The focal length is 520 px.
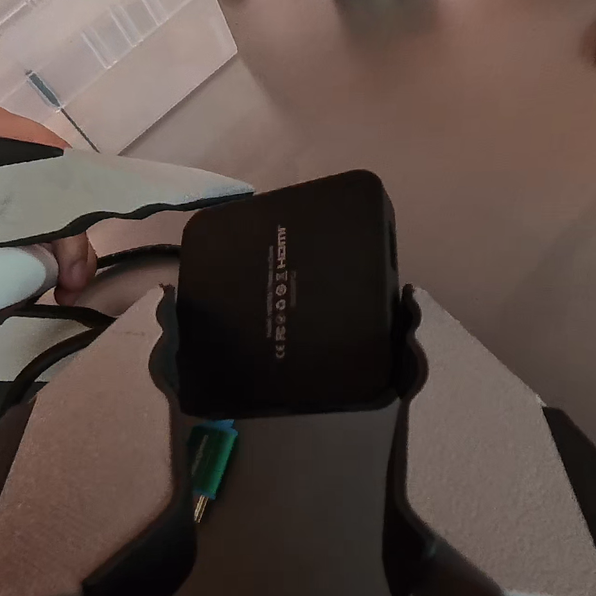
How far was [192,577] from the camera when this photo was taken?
176mm

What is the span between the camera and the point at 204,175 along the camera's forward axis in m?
0.183

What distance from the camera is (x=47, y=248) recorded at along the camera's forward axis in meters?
0.225

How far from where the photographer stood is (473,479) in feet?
0.249

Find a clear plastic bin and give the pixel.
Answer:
(87, 40)

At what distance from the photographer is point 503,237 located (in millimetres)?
209

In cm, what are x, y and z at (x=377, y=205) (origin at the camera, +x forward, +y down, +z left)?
(12.9, -2.2, -1.9)

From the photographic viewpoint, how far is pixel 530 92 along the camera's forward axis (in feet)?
0.828

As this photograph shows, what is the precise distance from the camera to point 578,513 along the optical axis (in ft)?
0.232

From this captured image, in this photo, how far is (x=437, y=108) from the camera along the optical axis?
275 millimetres
